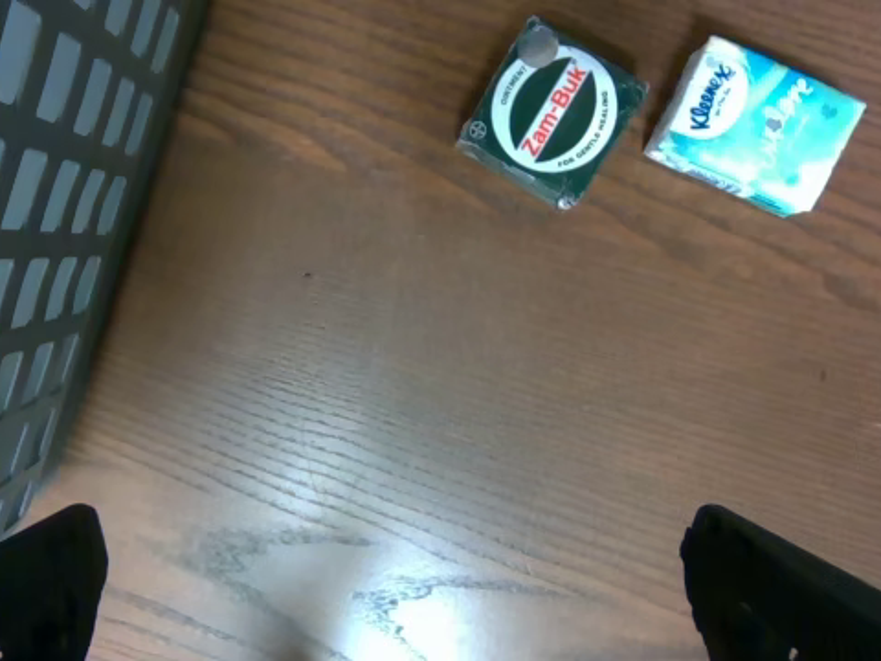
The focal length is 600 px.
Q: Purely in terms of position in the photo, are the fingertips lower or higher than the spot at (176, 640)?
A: Higher.
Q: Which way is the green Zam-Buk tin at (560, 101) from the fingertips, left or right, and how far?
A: 3.0 in to the right.
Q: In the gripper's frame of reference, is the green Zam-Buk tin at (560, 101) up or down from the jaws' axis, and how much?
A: 1.9 in up.
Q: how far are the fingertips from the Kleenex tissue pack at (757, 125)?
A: Approximately 10.2 in.
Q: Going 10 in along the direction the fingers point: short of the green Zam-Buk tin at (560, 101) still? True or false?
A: False.
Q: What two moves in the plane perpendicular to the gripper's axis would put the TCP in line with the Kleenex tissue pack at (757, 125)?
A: 6.3 in to the right, 1.6 in up.
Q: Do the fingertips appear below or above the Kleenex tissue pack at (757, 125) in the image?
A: Below.
